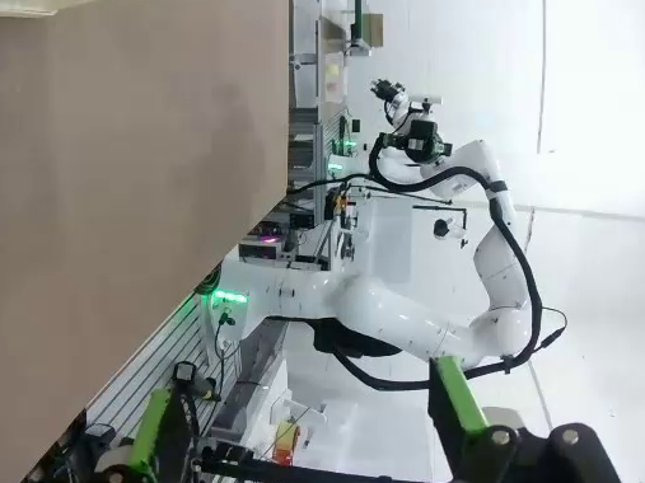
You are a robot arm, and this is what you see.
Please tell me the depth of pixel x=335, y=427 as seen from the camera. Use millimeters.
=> 1324 millimeters
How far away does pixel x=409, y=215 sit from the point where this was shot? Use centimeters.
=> 287.2 centimeters
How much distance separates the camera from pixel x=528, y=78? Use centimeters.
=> 405.8 centimeters
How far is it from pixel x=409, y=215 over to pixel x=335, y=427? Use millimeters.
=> 1782 millimeters
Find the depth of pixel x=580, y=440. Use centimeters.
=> 9.2 centimeters
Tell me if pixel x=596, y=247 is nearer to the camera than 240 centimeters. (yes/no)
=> no
